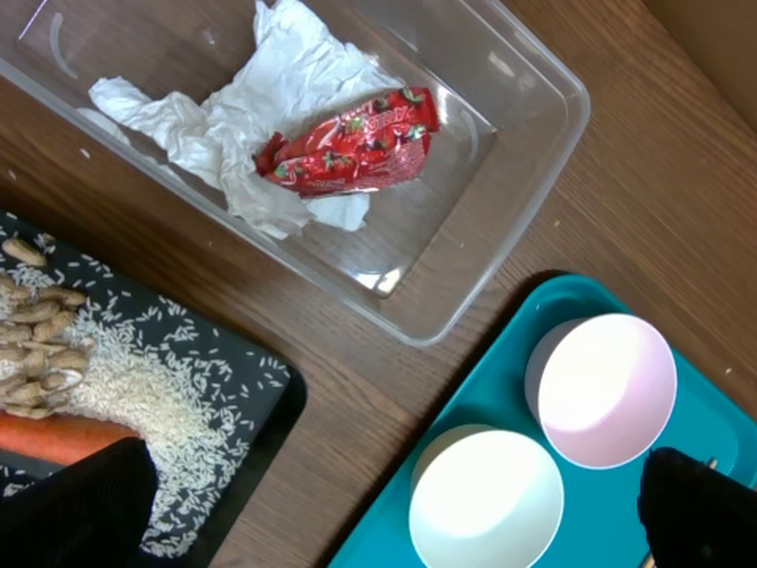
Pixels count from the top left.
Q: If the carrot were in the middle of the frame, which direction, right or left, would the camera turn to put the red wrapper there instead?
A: right
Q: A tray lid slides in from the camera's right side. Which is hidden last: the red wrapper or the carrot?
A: the carrot
